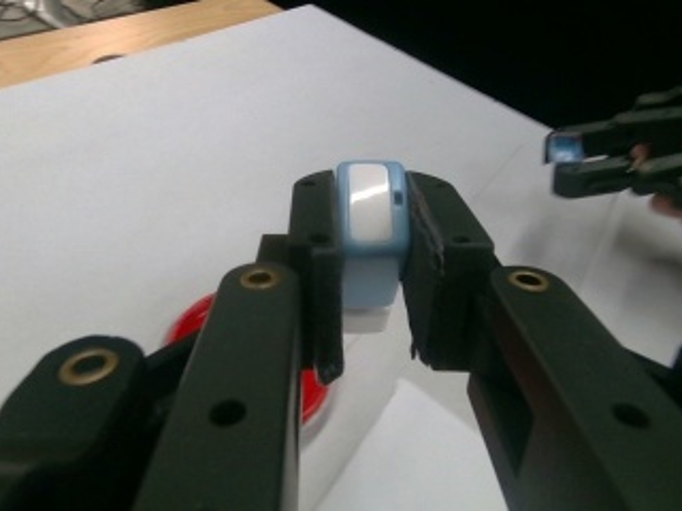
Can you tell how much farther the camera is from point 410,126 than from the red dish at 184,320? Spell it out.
Eight inches
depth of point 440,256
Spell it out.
Three inches
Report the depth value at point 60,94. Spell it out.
Thirteen inches
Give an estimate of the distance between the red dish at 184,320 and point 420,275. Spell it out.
Six inches
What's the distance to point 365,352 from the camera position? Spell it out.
Nine inches
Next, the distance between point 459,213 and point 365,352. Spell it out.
Six inches
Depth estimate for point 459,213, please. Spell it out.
Four inches
